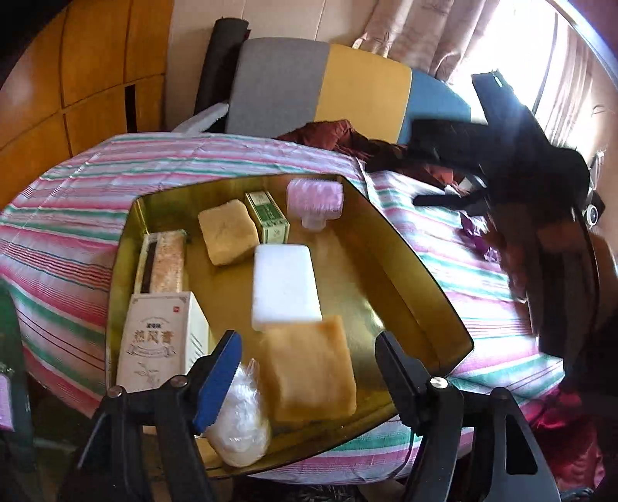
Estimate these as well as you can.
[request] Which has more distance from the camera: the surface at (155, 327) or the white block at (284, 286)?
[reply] The white block at (284, 286).
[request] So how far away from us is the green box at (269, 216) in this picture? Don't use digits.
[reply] Twenty-six centimetres.
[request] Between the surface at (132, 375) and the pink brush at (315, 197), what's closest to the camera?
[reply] The surface at (132, 375).
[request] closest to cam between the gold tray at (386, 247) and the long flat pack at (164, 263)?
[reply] The long flat pack.
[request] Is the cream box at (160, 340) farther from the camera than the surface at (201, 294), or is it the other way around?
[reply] The surface at (201, 294).
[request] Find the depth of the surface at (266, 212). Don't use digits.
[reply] Twenty-six centimetres.
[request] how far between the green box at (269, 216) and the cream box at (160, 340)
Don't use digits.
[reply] Eighteen centimetres.
